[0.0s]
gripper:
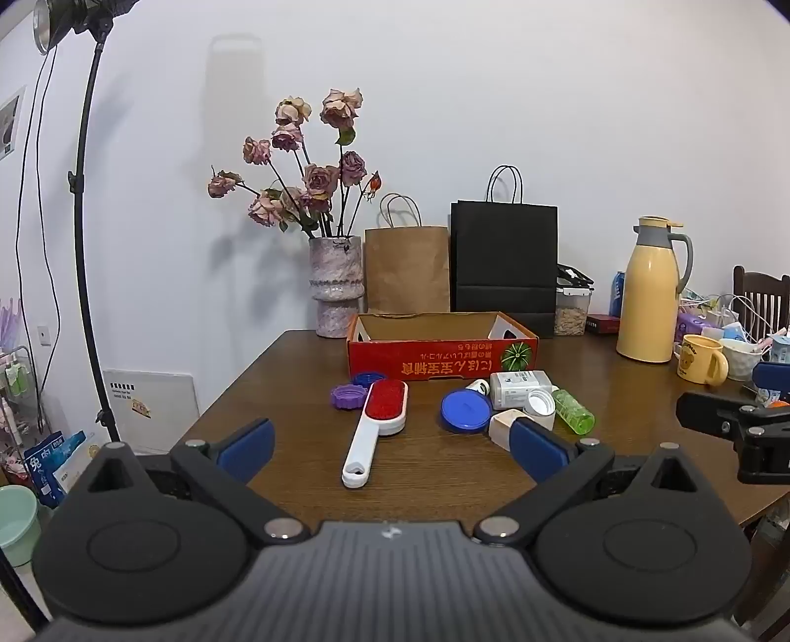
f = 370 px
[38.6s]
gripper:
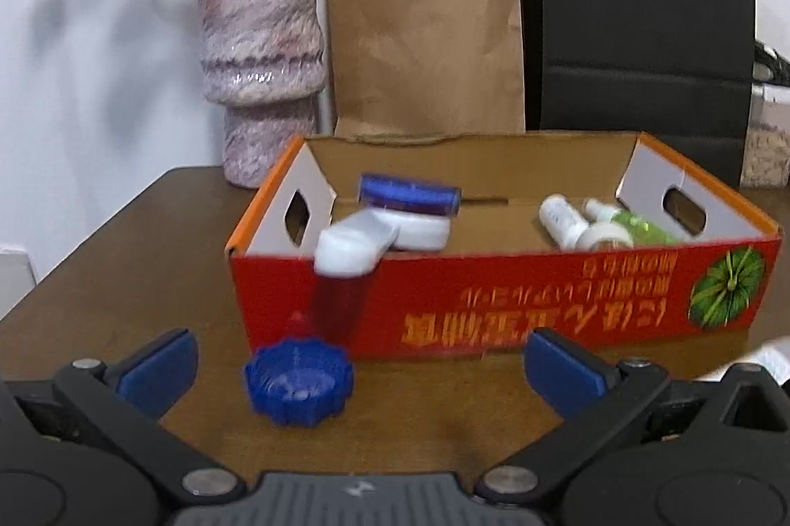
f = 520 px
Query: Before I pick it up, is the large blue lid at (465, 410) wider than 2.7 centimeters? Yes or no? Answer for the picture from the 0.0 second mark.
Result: yes
